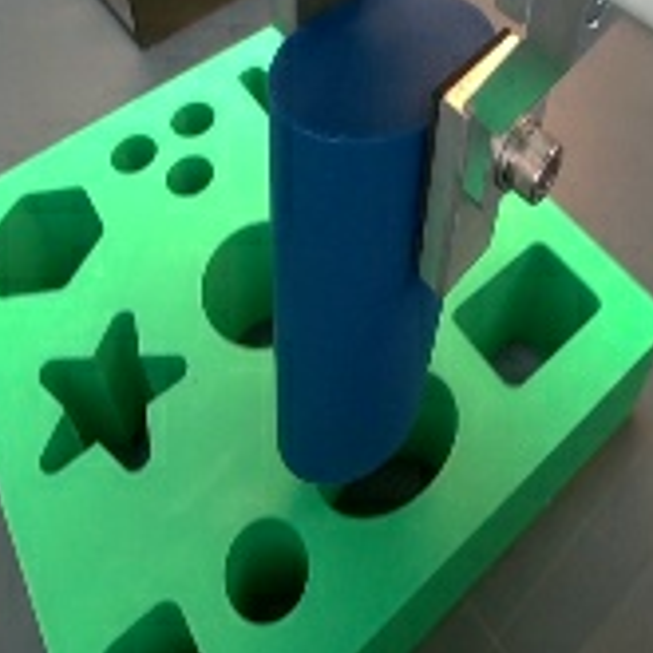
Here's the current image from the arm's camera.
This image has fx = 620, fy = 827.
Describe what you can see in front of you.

A blue cylinder is held over a bright green block with holes cut in its top. The holes have various shapes, including a star, a hexagon, rounded holes and a square-like one. Metal gripper parts are visible near the top, and the surroundings are grey.

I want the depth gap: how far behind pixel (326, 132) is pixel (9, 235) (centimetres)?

16.3

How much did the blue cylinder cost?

I can't tell from the photo.

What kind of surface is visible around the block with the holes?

It is a plain grey surface.

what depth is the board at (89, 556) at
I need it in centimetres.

20.3

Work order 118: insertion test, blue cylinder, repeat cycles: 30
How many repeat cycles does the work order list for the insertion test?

The work order lists 30 repeat cycles.

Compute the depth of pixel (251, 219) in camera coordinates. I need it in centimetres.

27.1

